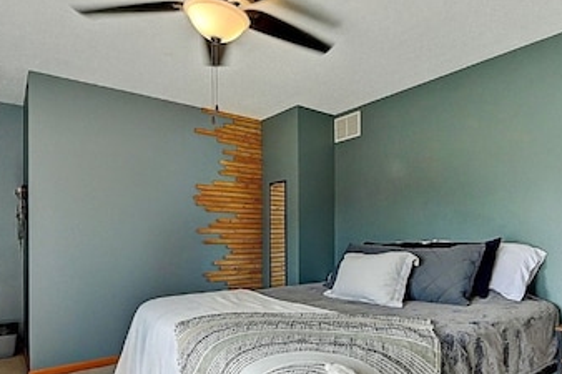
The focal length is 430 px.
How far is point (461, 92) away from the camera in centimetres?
345

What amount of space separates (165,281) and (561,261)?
3683 mm

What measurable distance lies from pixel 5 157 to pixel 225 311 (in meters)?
3.69

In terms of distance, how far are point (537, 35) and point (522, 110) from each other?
0.50m

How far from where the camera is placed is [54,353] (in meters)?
3.96

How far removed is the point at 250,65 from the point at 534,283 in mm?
2787

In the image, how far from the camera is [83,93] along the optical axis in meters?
4.36

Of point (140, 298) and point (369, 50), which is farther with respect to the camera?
point (140, 298)

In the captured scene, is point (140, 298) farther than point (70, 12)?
Yes

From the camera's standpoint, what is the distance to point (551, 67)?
2811 mm

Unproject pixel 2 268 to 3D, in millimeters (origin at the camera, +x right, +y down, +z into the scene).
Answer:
(-2748, 884, 4881)

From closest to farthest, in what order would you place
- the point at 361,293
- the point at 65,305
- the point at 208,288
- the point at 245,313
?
the point at 245,313 → the point at 361,293 → the point at 65,305 → the point at 208,288

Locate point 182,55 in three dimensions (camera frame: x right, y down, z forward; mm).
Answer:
(-701, -972, 3644)

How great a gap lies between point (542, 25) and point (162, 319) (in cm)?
300

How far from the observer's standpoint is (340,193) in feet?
15.8

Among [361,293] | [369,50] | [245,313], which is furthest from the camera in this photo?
[369,50]

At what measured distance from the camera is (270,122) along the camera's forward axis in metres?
5.16

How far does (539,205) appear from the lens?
2781 millimetres

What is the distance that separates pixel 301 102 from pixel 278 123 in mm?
506

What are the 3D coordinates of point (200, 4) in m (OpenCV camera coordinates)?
(-0.35, -0.85, 2.29)

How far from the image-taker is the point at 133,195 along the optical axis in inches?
178

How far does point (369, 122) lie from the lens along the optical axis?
14.6ft
